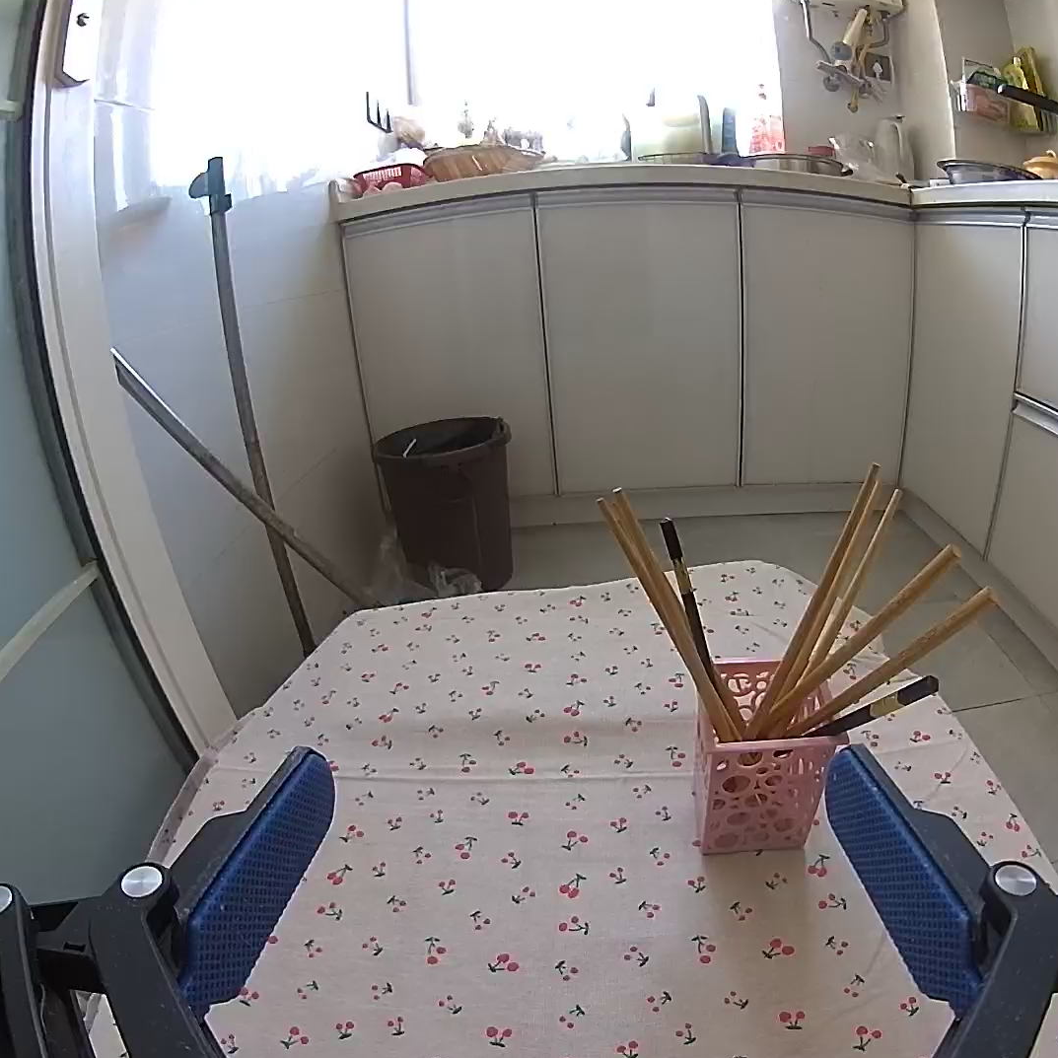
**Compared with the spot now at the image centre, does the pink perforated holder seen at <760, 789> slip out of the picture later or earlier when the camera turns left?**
earlier

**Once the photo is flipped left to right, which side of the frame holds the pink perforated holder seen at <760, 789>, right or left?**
left

